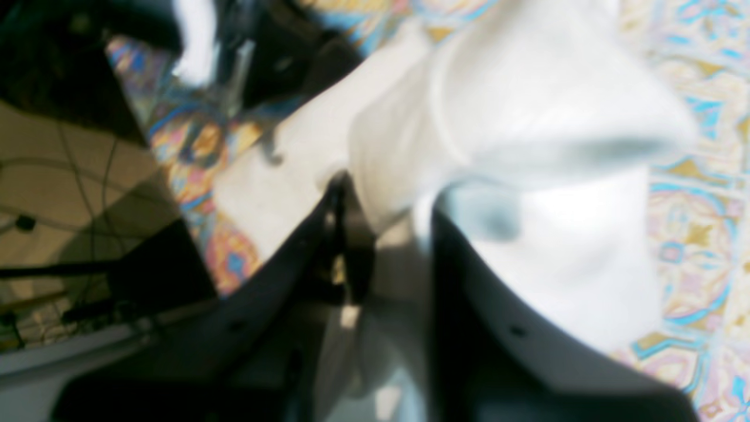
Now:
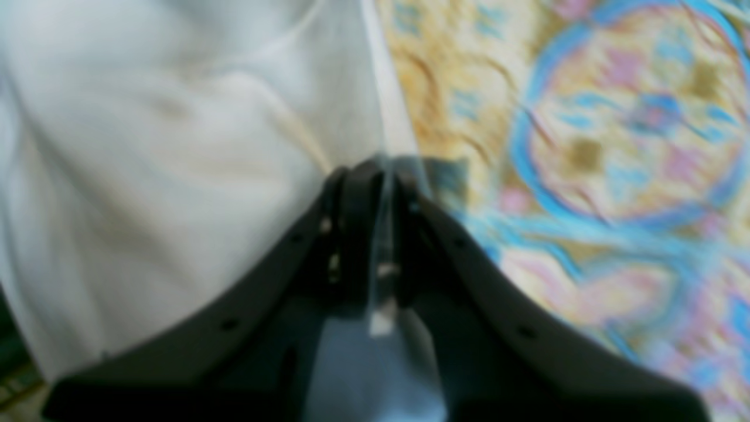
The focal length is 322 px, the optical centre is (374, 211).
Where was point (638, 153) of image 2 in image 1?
[692, 288]
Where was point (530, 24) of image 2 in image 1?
[619, 206]
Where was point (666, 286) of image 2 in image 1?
[722, 384]
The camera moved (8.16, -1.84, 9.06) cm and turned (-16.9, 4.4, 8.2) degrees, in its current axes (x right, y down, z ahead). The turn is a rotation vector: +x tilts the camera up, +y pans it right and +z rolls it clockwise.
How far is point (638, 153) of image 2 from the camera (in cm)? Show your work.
Same point in image 1: (692, 288)
Lens distortion: small
Corrected for the turn = (692, 288) rotated by (16.9, -4.4, -8.2) degrees = (646, 149)
Shift in x = 646 - 638 = 8 px, too small to triangulate
Estimated depth ≈ 12.7 cm
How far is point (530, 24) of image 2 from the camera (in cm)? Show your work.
Same point in image 1: (619, 206)
Lens distortion: small
Corrected for the turn = (619, 206) rotated by (16.9, -4.4, -8.2) degrees = (586, 76)
Shift in x = 586 - 530 = 56 px
Pixels from centre = 586 - 374 = 212 px
Depth = (focal length * move right - pixels from centre * move ahead) / shift = (322 * 8.16 - 212 * 9.06) / 56 = (2627.52 - 1920.72) / 56 = 706.8 / 56 = 12.6 cm
